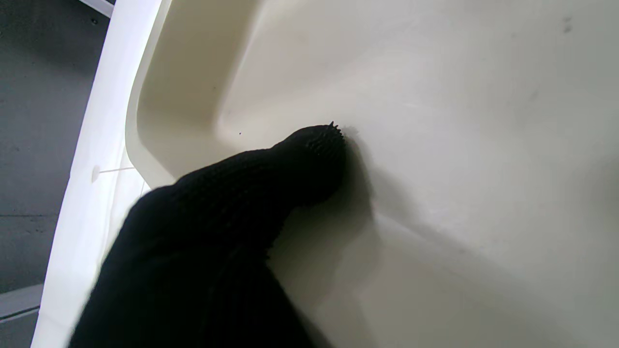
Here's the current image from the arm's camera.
1. Are the camera and the spot at <37, 167> more than 100 centimeters apart?
yes
2. Which is closer to the camera if you compare the spot at <79, 260> and the spot at <39, 218>? Tell me briefly.
The spot at <79, 260>.
3. Distance of the spot at <71, 302> from the lens in centimetres? Answer in a sentence.
It's roughly 51 centimeters from the lens.
4. The spot at <74, 123> or the spot at <121, 15>: which one is farther away from the camera? Answer in a sentence.
The spot at <74, 123> lies farther out.
5. Straight-line distance, the spot at <121, 15> to the spot at <79, 260> in centimetres? Tell me briefly.
About 62 centimeters apart.
6. Range to the spot at <47, 233> in centimetres? Answer in a sentence.
It's 209 centimeters away.
7. Determine the distance from the spot at <71, 302> to the spot at <37, 167>. Measure in centimetres. Tell me briefly.
Approximately 205 centimeters.
